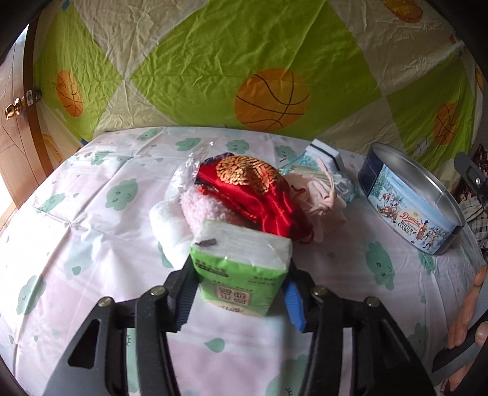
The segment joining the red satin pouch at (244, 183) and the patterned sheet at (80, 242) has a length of 0.19 m.
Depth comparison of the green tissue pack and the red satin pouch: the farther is the red satin pouch.
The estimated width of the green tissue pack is 0.05 m.
